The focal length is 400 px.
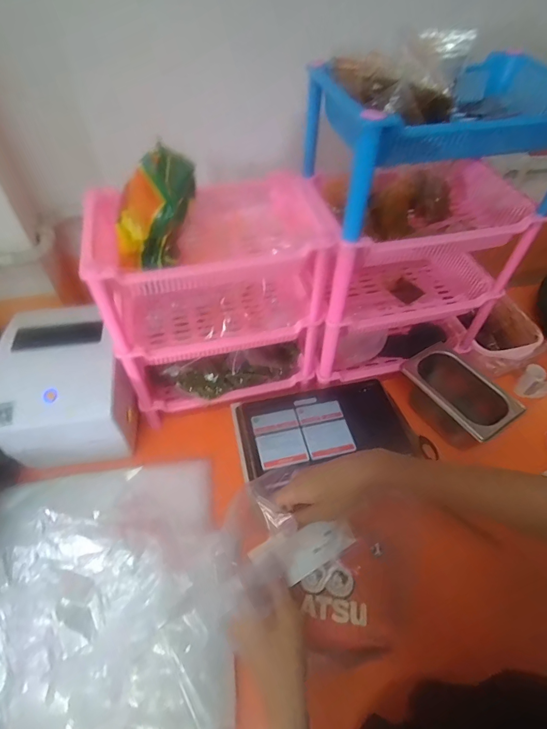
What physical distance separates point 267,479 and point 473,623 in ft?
1.037

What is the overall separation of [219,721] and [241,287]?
1.871 feet

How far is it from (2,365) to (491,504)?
0.635 meters

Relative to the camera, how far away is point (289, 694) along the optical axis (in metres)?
0.319

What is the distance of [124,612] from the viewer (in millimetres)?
434

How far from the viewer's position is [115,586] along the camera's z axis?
1.507 ft

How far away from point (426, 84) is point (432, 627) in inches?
26.61

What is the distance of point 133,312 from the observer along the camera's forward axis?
64.3cm

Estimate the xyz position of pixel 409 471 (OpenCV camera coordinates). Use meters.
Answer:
(0.132, 0.104, 0.386)

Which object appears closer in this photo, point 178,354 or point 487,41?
point 178,354

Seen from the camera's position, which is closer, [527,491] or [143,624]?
[527,491]

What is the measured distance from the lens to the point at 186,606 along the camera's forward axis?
45.5cm

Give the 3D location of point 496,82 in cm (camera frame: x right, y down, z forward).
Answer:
(30.0, -37.9, 53.6)

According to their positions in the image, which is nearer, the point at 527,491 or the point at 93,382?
the point at 527,491

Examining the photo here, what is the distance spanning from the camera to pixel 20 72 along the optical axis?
0.564 m

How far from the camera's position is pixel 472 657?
0.483 meters

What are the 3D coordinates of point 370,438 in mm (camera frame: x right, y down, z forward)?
(167, 128, 687)

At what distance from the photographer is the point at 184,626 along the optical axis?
0.456 m

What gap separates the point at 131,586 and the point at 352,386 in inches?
17.53

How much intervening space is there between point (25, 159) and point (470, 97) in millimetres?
665

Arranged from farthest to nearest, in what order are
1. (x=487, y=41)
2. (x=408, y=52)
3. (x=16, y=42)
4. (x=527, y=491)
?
(x=487, y=41) > (x=16, y=42) > (x=408, y=52) > (x=527, y=491)

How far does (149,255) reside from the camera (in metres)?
0.486

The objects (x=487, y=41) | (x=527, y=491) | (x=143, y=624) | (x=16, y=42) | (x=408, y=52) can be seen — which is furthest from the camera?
(x=487, y=41)
